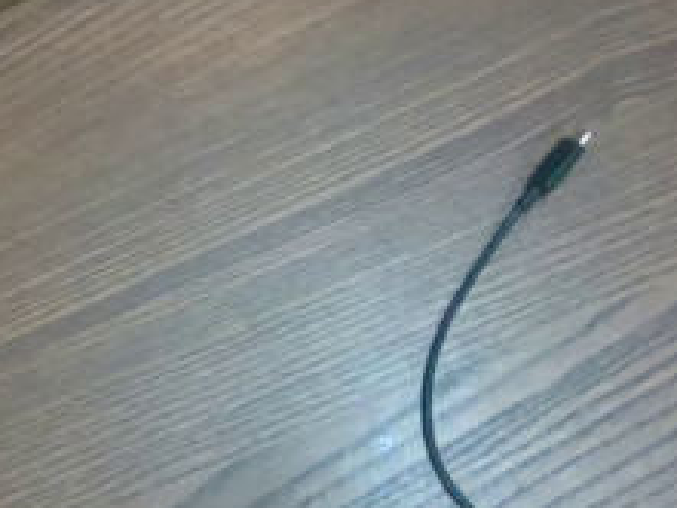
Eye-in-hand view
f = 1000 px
In this image, the depth of pixel x=335, y=249 is roughly 0.456 m.
The estimated depth of pixel x=283, y=142 from the camera is 0.473 m.
Relative to the camera, pixel x=271, y=273 sits at a depth of 0.452 m.
Pixel x=188, y=154 appears at a camera distance of 0.471 m.
Looking through the camera, pixel x=68, y=295 is about 0.448 m away.
